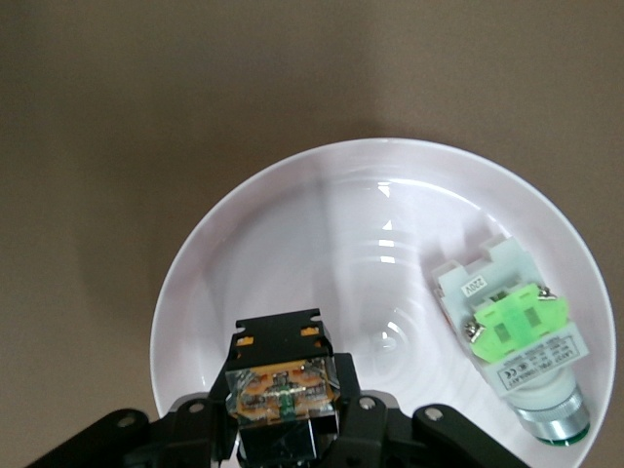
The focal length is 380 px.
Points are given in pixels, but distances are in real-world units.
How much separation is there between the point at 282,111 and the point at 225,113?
2.3 cm

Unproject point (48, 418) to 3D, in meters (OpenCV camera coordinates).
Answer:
(-0.128, 0.088, 0.180)

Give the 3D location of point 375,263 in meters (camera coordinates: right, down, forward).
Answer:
(0.026, 0.012, 0.160)

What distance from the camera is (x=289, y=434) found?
115 millimetres

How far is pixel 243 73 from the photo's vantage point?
15.0 cm

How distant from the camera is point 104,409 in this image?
178 mm

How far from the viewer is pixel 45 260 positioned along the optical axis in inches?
6.53

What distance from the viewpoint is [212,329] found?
165 mm

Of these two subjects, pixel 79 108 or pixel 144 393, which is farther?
pixel 144 393

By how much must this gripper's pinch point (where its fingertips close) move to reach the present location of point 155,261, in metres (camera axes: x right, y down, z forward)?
(-0.059, -0.048, 0.001)

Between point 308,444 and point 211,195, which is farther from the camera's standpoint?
point 211,195

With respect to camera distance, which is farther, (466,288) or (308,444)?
(466,288)

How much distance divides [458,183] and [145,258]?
0.441 feet

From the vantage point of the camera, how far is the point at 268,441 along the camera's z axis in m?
0.115

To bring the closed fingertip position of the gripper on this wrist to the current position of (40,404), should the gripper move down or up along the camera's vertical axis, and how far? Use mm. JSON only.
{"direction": "down", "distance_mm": 21}

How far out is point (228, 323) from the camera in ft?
0.543

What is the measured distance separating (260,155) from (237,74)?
0.108 feet

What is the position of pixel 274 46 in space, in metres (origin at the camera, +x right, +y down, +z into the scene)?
(-0.016, -0.075, 0.148)

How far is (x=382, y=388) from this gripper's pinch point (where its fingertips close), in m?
0.043

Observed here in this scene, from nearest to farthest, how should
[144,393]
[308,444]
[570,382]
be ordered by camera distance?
[308,444]
[570,382]
[144,393]

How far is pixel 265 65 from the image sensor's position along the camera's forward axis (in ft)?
0.490

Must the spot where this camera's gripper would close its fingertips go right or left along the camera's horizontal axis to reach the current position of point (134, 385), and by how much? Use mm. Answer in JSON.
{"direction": "left", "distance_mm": 74}

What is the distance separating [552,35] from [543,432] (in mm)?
154

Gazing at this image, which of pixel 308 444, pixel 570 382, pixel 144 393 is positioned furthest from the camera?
pixel 144 393

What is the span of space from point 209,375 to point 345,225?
0.299 feet

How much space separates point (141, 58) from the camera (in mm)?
150

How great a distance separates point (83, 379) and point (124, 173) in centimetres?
10.0
